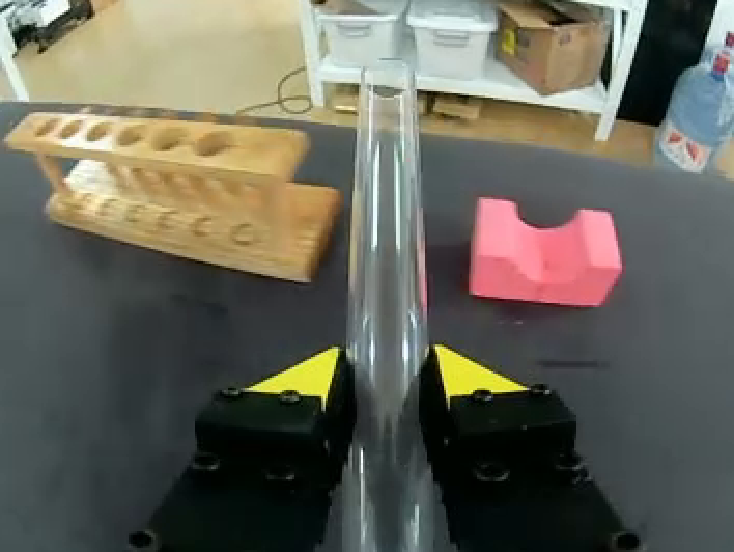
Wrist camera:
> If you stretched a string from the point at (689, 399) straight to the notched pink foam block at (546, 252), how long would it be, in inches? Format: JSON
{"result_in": 5.0}
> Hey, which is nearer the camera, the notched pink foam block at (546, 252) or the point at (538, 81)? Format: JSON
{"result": "notched pink foam block at (546, 252)"}
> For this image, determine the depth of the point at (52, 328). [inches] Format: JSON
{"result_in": 9.5}
